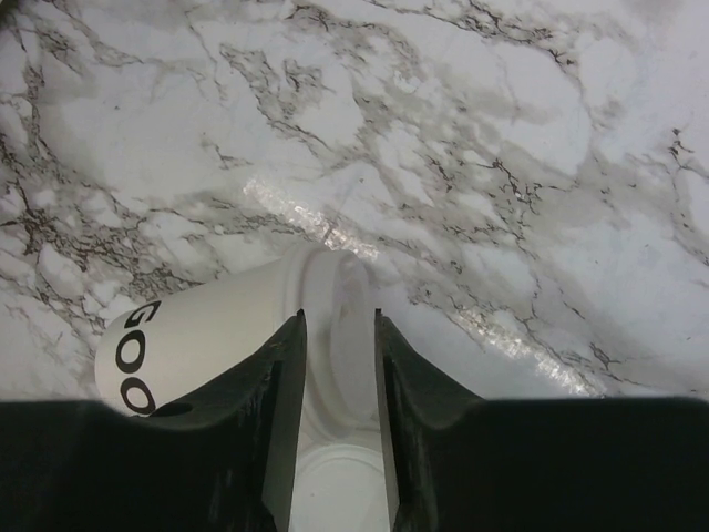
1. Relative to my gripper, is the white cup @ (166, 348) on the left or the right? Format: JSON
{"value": "left"}
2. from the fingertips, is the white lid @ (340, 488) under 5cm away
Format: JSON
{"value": false}
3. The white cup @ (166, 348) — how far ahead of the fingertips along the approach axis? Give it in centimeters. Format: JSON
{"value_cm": 1}
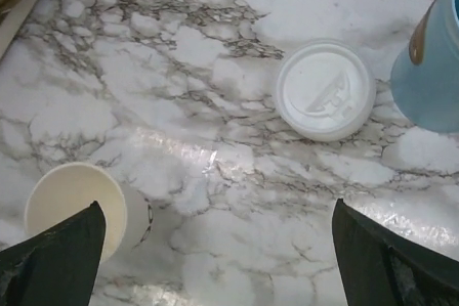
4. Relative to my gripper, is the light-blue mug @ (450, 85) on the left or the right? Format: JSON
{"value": "right"}
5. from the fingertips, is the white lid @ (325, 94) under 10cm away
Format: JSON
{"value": false}
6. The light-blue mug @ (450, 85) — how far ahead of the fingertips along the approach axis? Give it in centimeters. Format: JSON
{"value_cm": 16}
